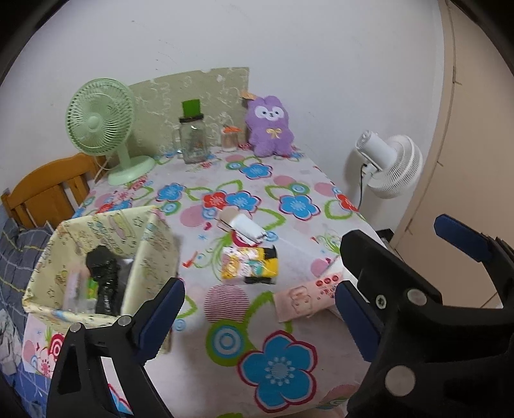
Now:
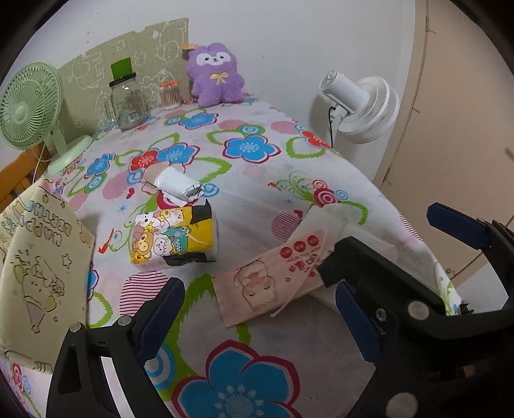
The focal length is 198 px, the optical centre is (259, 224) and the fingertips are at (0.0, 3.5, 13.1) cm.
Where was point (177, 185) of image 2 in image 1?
[250, 230]
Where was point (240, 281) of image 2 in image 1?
[291, 296]
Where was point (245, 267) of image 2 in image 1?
[295, 289]
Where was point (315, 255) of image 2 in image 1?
[335, 286]
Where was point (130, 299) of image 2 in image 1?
[213, 301]
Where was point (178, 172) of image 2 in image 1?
[249, 219]
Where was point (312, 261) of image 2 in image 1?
[333, 289]
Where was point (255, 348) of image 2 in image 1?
[294, 336]
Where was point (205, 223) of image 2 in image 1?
[273, 260]
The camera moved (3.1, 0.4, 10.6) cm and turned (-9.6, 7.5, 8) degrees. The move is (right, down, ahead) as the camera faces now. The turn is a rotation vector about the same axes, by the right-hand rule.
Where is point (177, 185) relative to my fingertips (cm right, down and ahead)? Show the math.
Same point in image 1: (250, 230)
Lens distortion: too large to triangulate
Depth by eye ≈ 19.9 cm
Right of the camera ≈ -8.9 cm
Down from the camera ≈ -4.2 cm
From the fingertips = (right, down, depth) − fingertips = (-8.9, -4.2, 19.9) − (0.0, 3.5, 13.1) = (-8.9, -7.7, 6.8) cm
Would closing now pinch that exact spot? no
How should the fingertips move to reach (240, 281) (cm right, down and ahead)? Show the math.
Same point in image 1: (291, 296)
Lens distortion: too large to triangulate
Depth by eye ≈ 13.6 cm
Right of the camera = (x − centre x) × depth ÷ focal length = (240 − 259) × 13.6 ÷ 198 = -1.3 cm
Down from the camera = (y − centre y) × depth ÷ focal length = (281 − 224) × 13.6 ÷ 198 = 3.9 cm
From the fingertips = (right, down, depth) − fingertips = (-1.3, 3.9, 13.6) − (0.0, 3.5, 13.1) = (-1.3, 0.4, 0.5) cm
Would closing now pinch that exact spot? yes
